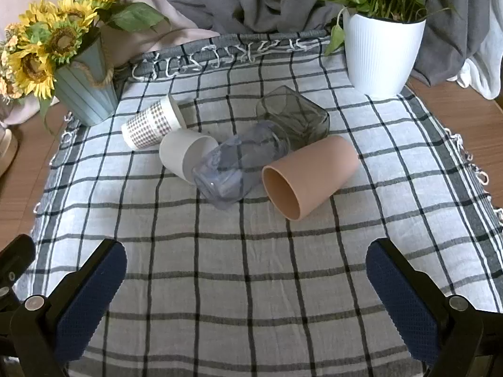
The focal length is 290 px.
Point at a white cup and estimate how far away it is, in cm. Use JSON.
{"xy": [182, 148], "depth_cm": 36.8}
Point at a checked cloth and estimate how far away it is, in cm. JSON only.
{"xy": [242, 307], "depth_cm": 28.6}
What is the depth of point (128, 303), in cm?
30.1
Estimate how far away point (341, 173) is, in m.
0.327
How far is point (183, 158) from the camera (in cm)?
36.1
